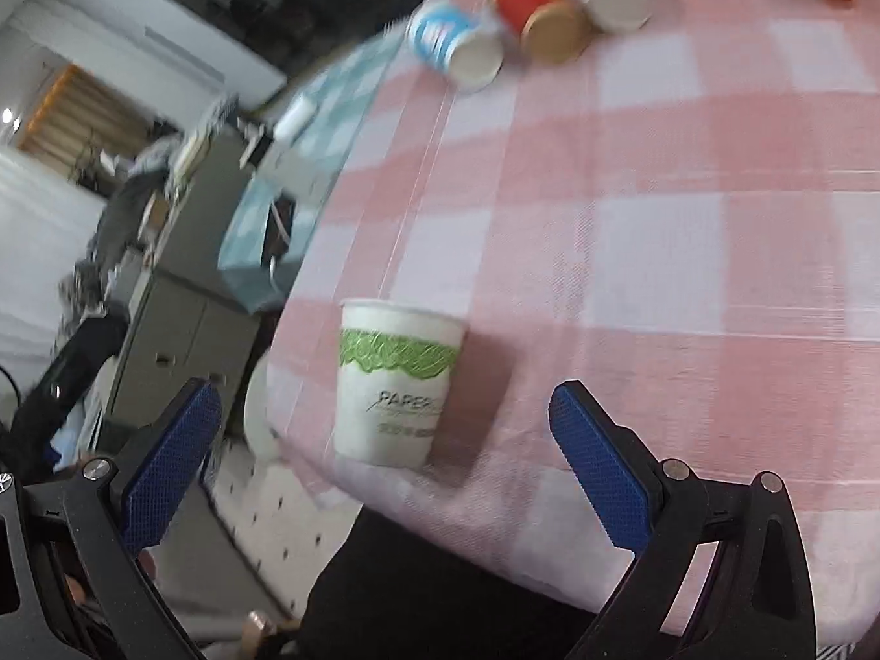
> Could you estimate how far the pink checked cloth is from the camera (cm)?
18
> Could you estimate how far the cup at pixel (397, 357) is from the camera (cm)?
19
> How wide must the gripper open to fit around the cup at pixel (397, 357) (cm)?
6
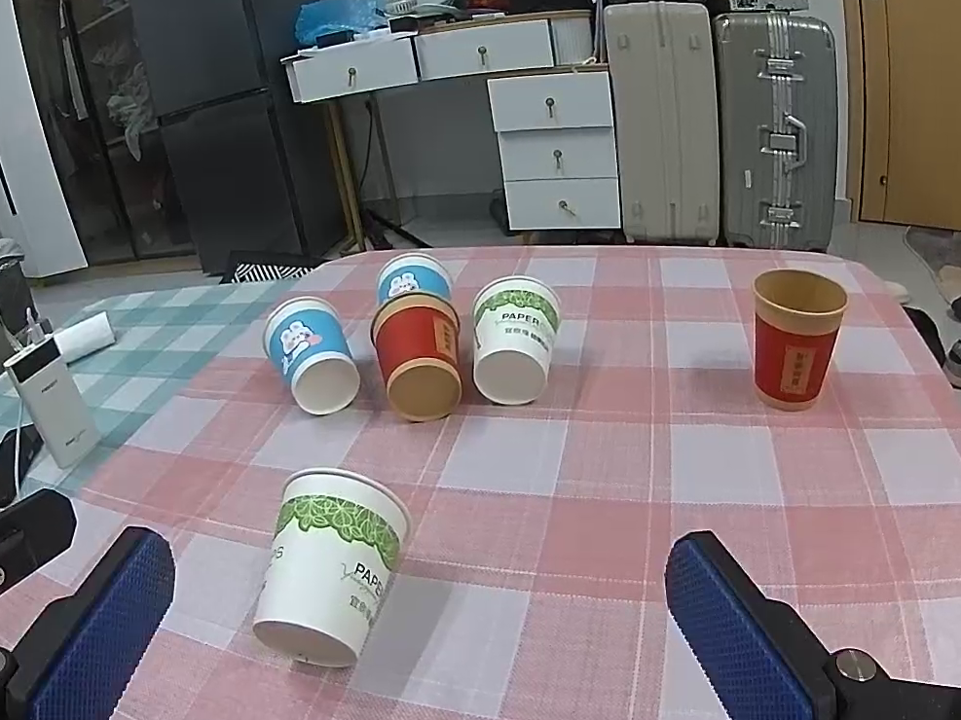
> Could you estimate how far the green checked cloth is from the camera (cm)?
92
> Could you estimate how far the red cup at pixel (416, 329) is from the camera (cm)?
45
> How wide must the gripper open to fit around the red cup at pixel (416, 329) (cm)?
6
